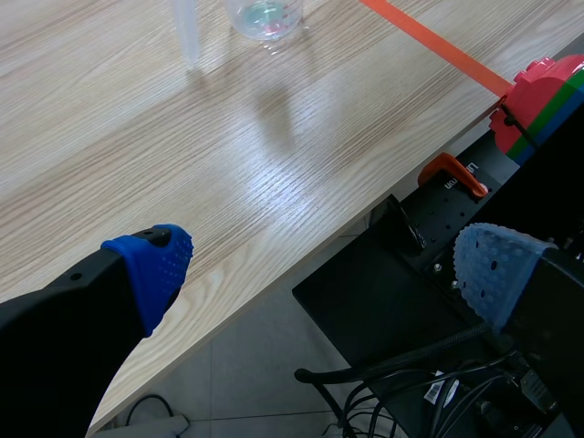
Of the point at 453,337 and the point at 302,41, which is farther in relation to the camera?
the point at 453,337

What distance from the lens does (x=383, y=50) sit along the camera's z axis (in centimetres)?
34.2

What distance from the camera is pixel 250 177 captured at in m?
0.294

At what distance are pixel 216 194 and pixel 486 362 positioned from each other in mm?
360

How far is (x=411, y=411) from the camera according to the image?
423 millimetres

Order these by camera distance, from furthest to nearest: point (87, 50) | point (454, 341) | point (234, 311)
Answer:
point (454, 341) > point (87, 50) > point (234, 311)

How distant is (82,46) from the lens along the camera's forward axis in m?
0.368

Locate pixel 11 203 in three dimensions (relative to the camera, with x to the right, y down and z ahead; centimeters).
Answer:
(-23.7, -1.9, 29.6)

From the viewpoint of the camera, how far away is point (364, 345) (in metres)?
0.466

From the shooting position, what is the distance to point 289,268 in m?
0.263

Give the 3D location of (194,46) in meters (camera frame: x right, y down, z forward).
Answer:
(-0.092, -0.166, 0.328)

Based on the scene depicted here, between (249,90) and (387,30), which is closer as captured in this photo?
(249,90)

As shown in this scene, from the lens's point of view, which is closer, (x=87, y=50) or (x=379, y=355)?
(x=87, y=50)

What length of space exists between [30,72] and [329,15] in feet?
1.012

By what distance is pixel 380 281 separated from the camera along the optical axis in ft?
1.592

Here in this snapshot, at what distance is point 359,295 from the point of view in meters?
0.485

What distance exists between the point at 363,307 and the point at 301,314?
0.512m

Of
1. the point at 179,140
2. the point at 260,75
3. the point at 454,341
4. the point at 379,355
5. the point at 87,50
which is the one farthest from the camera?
the point at 379,355

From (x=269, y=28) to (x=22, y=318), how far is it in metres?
0.349

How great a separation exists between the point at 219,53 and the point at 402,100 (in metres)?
0.184

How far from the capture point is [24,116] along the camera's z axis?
334 mm

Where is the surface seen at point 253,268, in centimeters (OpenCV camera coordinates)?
(-3.0, 3.1, 26.4)

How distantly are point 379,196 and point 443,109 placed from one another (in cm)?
10.5
